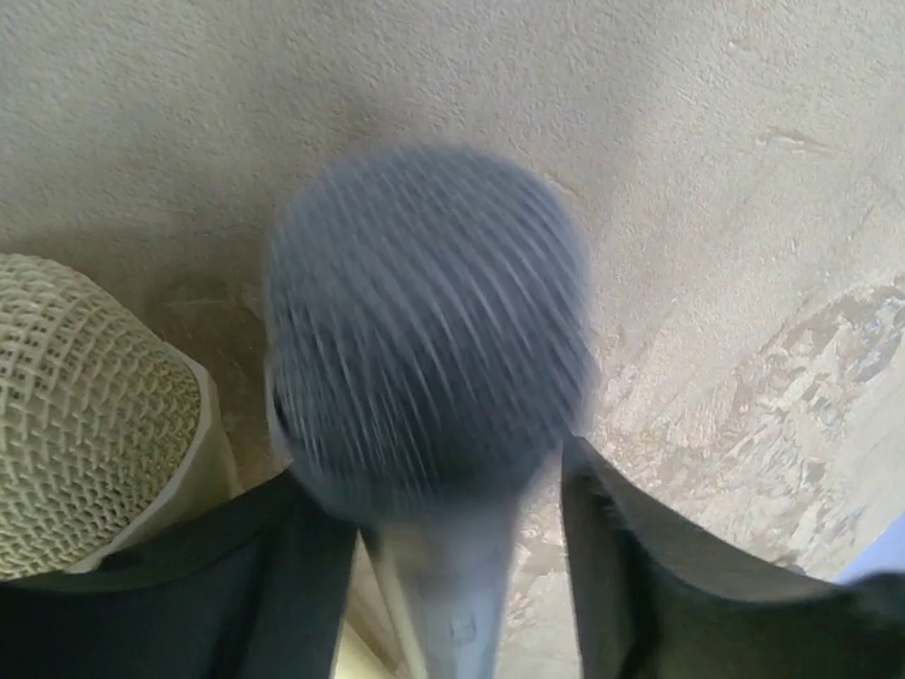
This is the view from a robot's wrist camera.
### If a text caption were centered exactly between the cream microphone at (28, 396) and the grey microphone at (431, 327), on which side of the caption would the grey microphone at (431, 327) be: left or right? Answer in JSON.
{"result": "right"}

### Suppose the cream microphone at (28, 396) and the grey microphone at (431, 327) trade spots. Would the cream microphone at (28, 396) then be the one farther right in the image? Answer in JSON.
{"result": "yes"}

